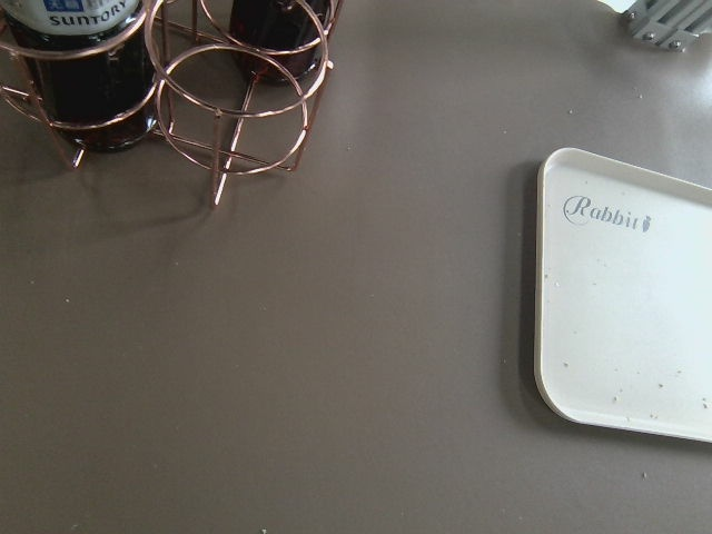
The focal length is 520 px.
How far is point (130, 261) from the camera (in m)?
0.319
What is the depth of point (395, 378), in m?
0.343
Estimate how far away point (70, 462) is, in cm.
28.0
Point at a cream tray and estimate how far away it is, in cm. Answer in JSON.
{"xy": [634, 323], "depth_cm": 40.9}
